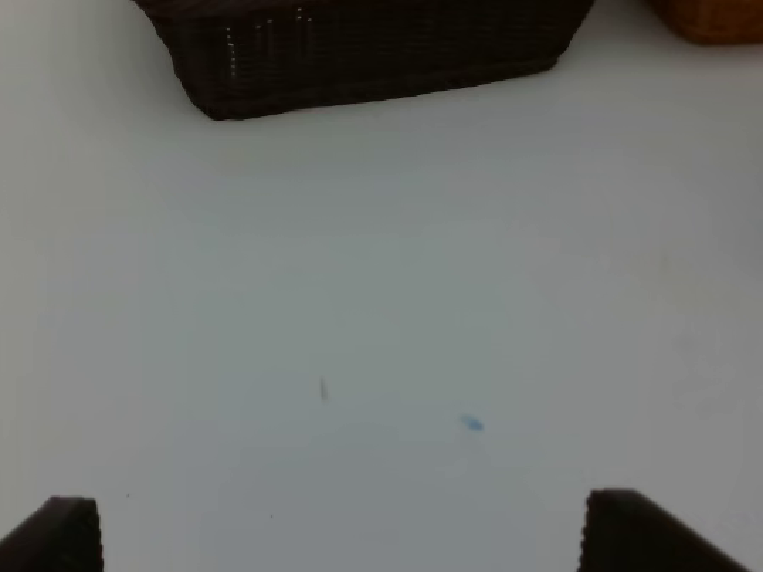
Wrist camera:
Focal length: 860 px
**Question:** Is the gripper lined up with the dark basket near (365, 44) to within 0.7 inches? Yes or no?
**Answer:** no

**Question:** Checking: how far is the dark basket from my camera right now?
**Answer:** 19.6 inches

